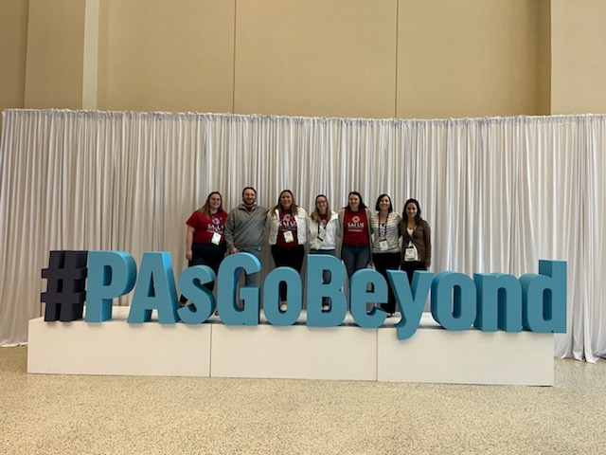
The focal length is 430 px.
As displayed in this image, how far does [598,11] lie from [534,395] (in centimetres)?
429

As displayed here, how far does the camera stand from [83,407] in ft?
9.01

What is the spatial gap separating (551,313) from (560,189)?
180cm

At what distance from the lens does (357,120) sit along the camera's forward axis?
193 inches

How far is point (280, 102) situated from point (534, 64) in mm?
3140

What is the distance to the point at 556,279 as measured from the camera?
11.0 ft

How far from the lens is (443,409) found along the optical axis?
9.24 feet

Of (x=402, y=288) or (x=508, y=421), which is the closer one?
(x=508, y=421)

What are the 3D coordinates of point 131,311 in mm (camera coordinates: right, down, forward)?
(-1385, 675, 3482)

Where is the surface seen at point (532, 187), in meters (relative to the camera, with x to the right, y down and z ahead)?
(2.46, -0.43, 4.62)

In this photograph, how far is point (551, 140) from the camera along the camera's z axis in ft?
15.1

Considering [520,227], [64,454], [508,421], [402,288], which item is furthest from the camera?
[520,227]

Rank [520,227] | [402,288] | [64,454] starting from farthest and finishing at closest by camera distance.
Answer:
[520,227]
[402,288]
[64,454]

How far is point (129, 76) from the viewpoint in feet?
17.6

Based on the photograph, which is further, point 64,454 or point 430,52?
point 430,52

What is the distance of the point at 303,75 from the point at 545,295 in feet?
11.8

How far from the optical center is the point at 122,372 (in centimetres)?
345

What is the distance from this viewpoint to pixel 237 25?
5.32 meters

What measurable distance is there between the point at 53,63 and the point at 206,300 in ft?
11.9

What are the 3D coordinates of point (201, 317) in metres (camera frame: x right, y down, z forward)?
(-0.81, 0.72, 3.46)

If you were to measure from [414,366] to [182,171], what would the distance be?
321 cm

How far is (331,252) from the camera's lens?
4516 millimetres
